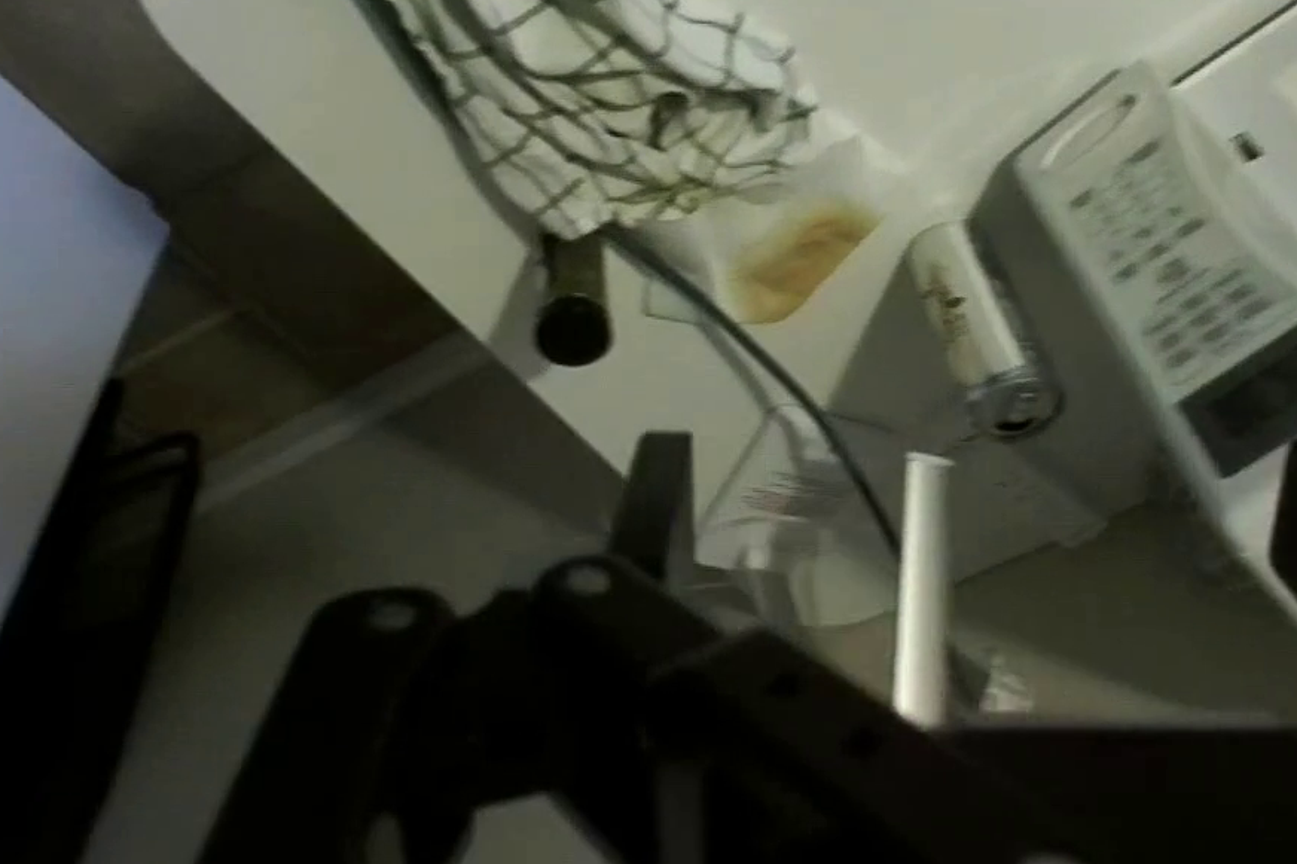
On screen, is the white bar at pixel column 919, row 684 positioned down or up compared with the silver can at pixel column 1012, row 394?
Down.
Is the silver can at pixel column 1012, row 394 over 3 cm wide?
Yep.
